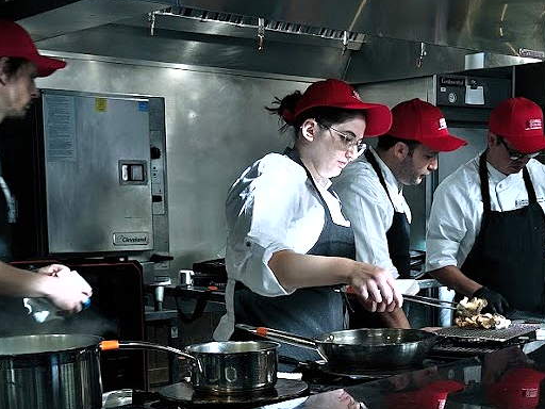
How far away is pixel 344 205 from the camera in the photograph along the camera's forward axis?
9.78 feet

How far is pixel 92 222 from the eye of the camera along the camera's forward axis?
354 centimetres

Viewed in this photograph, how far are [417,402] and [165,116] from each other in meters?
3.02

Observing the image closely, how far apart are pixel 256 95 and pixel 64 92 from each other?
1.13m

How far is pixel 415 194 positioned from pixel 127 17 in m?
2.31

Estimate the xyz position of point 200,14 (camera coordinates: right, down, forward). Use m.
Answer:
(-0.28, -0.75, 3.29)

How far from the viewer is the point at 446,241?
11.9ft

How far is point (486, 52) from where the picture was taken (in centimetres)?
416

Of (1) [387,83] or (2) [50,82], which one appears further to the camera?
(1) [387,83]

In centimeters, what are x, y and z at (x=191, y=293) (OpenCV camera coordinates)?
(-34, 38, 358)

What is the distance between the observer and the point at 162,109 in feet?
12.7

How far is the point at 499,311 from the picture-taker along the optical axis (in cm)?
283

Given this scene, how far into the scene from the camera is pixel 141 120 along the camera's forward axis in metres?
3.73

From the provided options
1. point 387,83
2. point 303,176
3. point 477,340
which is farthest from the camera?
point 387,83

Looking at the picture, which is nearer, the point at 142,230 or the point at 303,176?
the point at 303,176

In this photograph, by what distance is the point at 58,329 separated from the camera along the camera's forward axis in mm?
3181

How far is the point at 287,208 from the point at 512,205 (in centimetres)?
142

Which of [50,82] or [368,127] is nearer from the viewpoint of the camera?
[368,127]

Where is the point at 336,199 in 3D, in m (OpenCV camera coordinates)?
(0.22, -0.02, 2.88)

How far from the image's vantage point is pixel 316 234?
2.75 metres

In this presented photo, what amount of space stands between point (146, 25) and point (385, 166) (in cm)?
115

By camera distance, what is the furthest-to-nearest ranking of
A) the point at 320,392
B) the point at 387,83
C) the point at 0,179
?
the point at 387,83, the point at 0,179, the point at 320,392

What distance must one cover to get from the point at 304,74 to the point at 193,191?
925 millimetres
